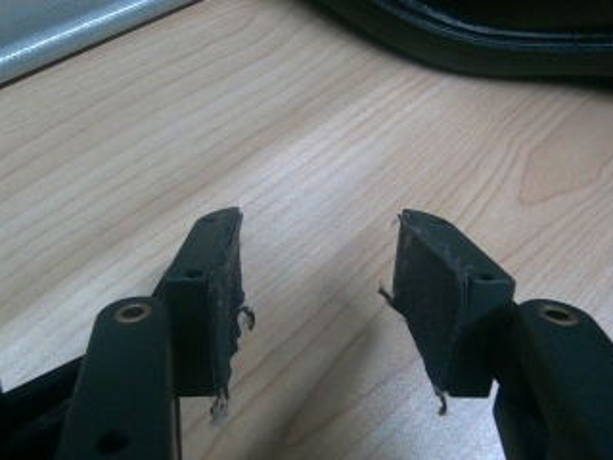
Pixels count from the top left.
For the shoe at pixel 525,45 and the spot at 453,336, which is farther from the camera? The shoe at pixel 525,45
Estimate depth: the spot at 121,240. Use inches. 4.7 inches
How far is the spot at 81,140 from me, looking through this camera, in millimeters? 136 millimeters
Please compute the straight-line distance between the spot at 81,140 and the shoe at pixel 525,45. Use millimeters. 164 millimeters
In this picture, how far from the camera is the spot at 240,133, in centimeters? 14.6 centimeters
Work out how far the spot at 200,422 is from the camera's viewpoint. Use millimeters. 99 millimeters
